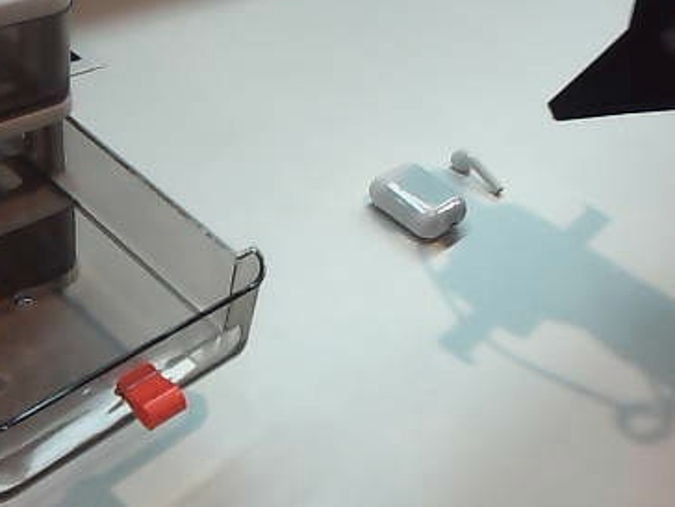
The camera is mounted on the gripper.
[INFO] farther one between the spot at <58, 140> and the spot at <496, 285>: spot at <496, 285>
[INFO] farther one between the spot at <67, 197> and the spot at <609, 39>: spot at <609, 39>
[INFO] the spot at <165, 426> camera range (cm): 37.3
[INFO] the spot at <6, 270> depth (cm): 39.1
[INFO] distance between the spot at <609, 39> and the spot at <86, 344> (cm): 59.1
[INFO] the spot at <86, 344> observed depth (cm): 40.1
